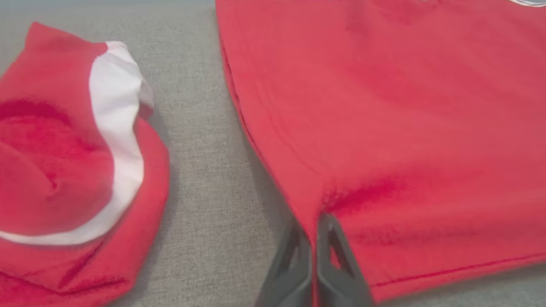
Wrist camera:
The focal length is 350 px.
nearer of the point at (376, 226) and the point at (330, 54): The point at (376, 226).
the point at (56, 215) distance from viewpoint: 14 centimeters.
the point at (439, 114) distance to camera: 21 centimeters.
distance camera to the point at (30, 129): 16 centimeters.
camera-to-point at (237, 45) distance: 26 centimeters.
